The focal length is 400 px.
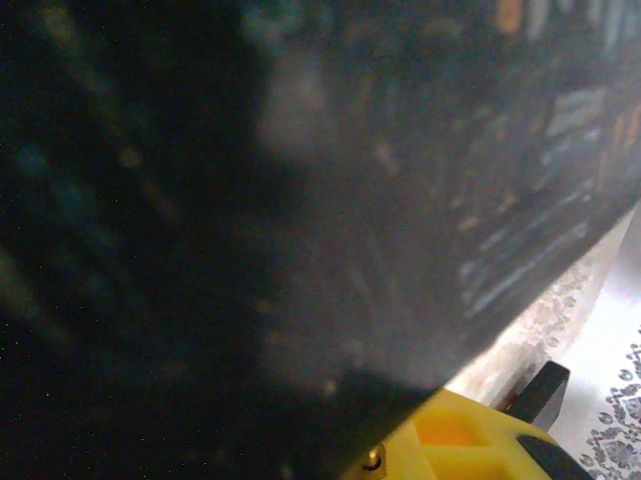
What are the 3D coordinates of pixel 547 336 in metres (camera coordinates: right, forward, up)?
(0.213, 0.357, -0.085)

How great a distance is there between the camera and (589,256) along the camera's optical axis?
36.3 centimetres

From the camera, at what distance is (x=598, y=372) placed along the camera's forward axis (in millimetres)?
492

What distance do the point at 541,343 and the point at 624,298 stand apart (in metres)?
0.226

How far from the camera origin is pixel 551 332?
1.192 ft

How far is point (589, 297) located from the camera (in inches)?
16.29

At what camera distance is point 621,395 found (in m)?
0.473

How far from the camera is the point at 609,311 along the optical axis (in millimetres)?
493

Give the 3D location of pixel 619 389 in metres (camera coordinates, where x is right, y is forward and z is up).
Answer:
(0.373, 0.475, -0.179)

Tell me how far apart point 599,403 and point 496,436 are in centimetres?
56.3

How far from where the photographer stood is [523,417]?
0.312 metres

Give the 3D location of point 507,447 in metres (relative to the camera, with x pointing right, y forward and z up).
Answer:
(0.029, 0.059, -0.031)

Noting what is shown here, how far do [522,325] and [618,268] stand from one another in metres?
0.297

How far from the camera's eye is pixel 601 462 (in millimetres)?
477

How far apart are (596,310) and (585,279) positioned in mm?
164

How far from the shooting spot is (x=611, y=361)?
1.588 ft
